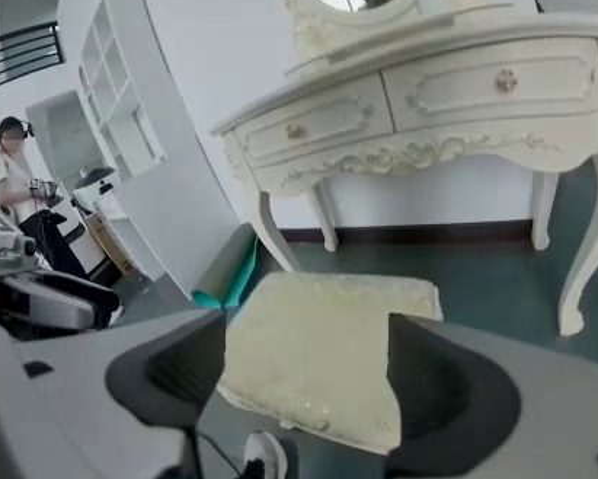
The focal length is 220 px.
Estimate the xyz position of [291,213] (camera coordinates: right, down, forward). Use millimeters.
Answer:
(-43, -152, 1276)

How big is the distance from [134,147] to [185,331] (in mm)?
2131

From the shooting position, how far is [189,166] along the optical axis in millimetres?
1231

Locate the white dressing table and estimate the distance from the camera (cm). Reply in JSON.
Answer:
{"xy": [427, 117], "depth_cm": 31.5}

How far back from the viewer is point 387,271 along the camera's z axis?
0.933 metres

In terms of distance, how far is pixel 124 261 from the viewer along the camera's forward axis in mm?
2016

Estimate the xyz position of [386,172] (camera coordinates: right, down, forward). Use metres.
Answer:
(0.181, -0.136, 0.420)

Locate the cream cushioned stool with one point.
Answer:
[326, 348]

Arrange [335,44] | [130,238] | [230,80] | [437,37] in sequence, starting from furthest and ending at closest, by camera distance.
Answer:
[130,238] → [230,80] → [335,44] → [437,37]

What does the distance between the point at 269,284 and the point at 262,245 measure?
983 mm

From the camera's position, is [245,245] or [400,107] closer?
[400,107]

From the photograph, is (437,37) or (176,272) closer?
(437,37)

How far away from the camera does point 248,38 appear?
68.5 cm

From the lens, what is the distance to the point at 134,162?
153.5 cm

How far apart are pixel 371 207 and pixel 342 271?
0.334 metres

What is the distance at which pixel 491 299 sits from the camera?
2.069ft

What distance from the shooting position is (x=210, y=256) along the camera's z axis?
55.41 inches

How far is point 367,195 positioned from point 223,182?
0.927 m

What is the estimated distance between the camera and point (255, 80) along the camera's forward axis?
0.807 meters
